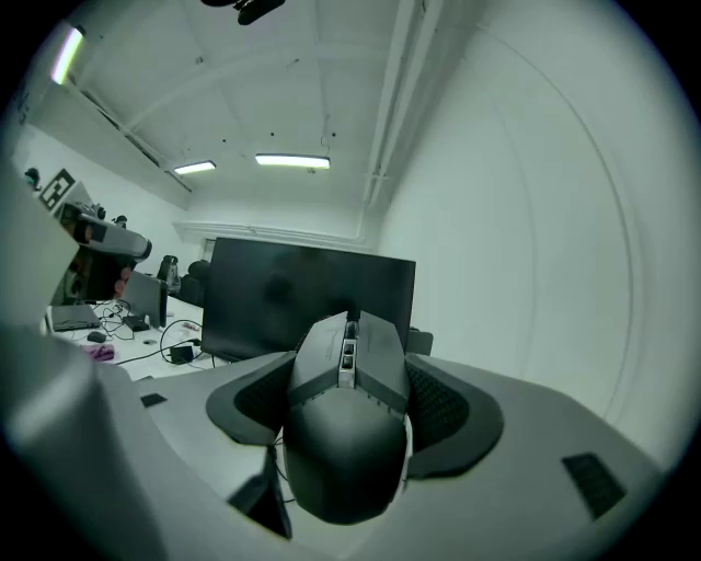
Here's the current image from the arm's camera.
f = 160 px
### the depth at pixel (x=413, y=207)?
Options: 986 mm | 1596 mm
1596 mm

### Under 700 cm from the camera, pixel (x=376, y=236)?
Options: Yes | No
Yes

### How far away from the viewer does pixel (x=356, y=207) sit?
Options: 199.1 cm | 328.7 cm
328.7 cm

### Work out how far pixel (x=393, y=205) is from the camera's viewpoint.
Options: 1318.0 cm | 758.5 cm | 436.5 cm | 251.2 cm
251.2 cm

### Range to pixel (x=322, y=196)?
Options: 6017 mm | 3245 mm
3245 mm

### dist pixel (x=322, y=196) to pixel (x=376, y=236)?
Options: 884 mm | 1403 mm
1403 mm

